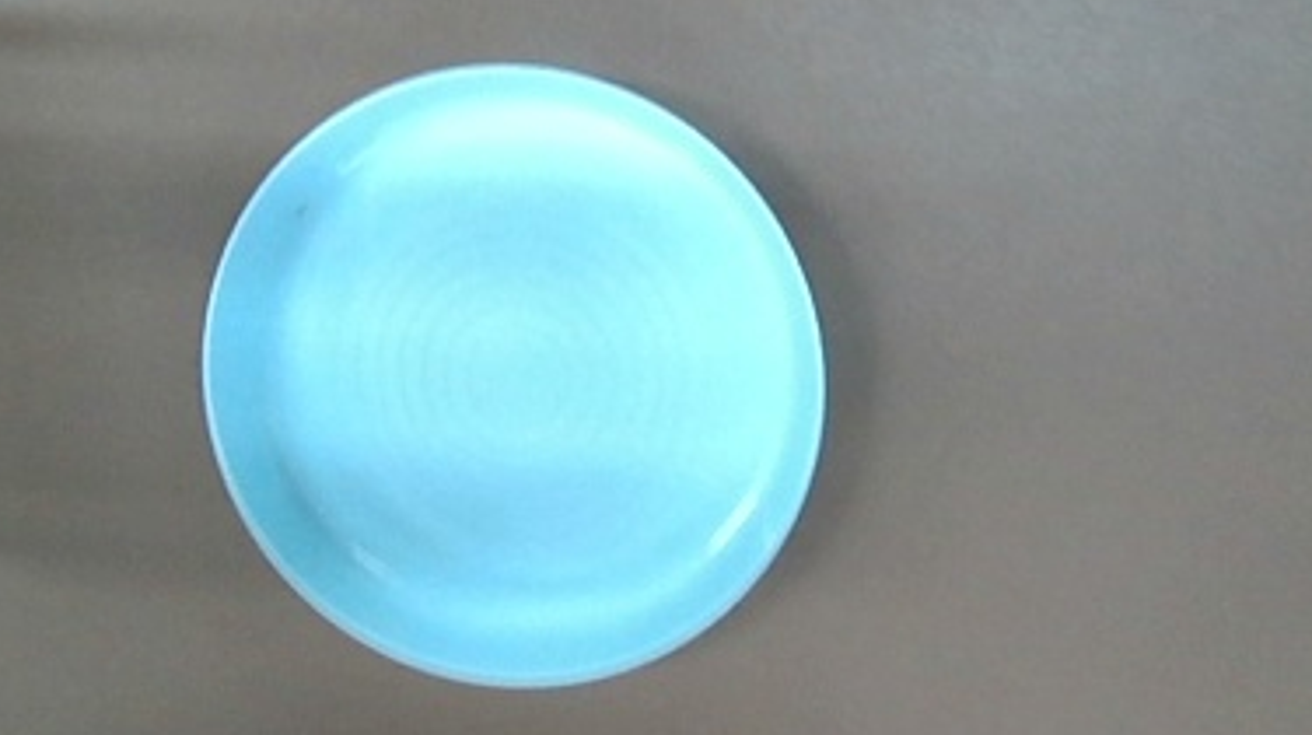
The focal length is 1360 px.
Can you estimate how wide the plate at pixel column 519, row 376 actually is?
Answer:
About 7.4 inches.
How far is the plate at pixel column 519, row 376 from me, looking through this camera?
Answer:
The plate at pixel column 519, row 376 sits about 16.5 inches away.
